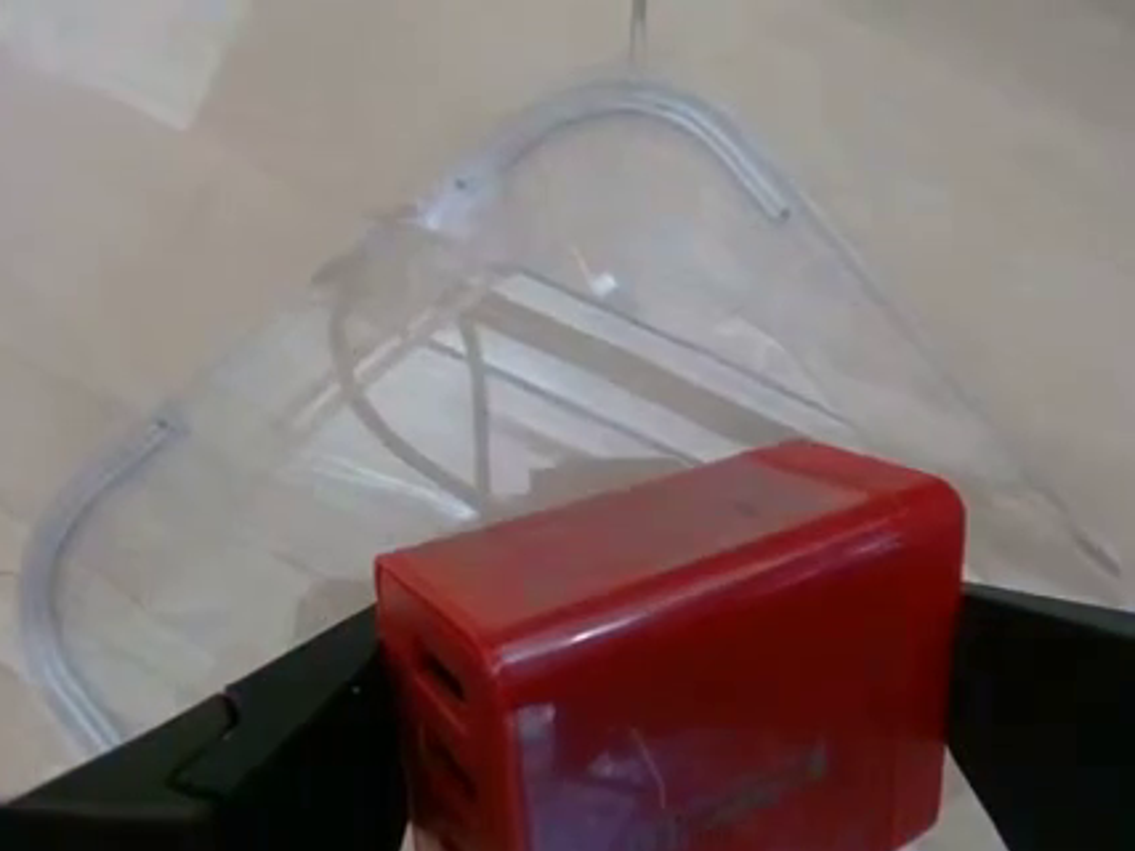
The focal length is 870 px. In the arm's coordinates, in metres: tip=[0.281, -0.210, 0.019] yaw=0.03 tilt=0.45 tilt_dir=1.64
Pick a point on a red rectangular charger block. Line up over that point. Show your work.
Red rectangular charger block: pixel (673, 698)
Going straight down, the gripper lands at: (688, 621)
Gap right in the image ≈ -0.003 m
Gap up in the image ≈ -0.005 m
Image right, in the arm's axes = (cos(yaw), sin(yaw)) = (cos(0.03), sin(0.03)) = (1.000, 0.030)
Image up, in the arm's axes = (-sin(yaw), cos(yaw)) = (-0.030, 1.000)
Move = gap right × image right + gap up × image up = -0.003 × (1.000, 0.030) + (-0.005) × (-0.030, 1.000) = (-0.003, -0.005) m
Goal = tip + move = (0.281, -0.210) + (-0.003, -0.005) = (0.278, -0.215) m
Length of the move = √((-0.003)² + (-0.005)²) = 0.006 m
Lined up already (within 0.02 m)? 0.006 < 0.02, so yes
